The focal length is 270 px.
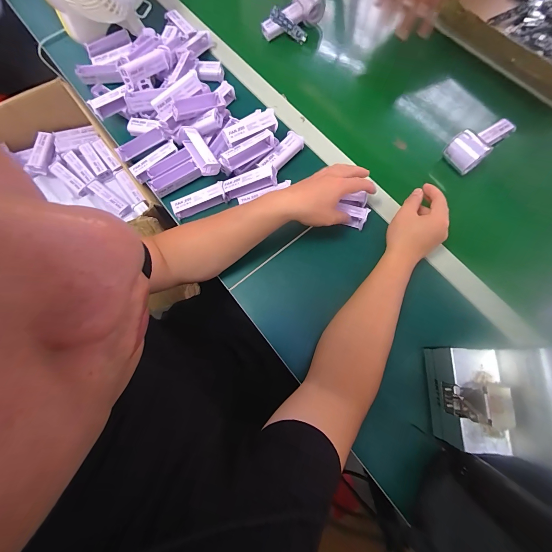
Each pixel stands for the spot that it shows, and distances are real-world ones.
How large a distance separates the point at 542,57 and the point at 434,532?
813 millimetres

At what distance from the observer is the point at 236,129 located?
48.8cm

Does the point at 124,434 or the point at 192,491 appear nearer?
the point at 192,491

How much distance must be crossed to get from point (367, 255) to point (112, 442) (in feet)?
1.376

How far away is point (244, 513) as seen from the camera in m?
0.187

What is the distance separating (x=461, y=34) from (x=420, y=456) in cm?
83.8

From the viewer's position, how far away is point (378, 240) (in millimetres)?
480

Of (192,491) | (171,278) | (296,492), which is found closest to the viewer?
(192,491)

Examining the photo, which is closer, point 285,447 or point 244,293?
point 285,447

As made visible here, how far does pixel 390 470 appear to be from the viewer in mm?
380

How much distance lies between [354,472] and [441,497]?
0.521 feet

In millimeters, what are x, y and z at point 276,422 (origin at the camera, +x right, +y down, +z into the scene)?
(0, 163, 305)

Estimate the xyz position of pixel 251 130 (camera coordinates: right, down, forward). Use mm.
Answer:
(-44, -263, 494)

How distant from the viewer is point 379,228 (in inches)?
19.32

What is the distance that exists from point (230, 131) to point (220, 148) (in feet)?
0.142

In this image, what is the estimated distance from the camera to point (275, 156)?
0.520 metres

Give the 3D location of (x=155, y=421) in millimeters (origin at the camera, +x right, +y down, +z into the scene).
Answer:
(-109, 132, 248)

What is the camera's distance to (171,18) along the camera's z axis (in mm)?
643

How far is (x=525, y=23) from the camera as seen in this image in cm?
58.6

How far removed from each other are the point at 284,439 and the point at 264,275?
26.9 cm

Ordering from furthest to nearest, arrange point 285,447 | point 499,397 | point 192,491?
point 499,397 > point 285,447 > point 192,491

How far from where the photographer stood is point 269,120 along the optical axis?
19.51 inches

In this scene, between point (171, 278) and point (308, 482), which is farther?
point (171, 278)
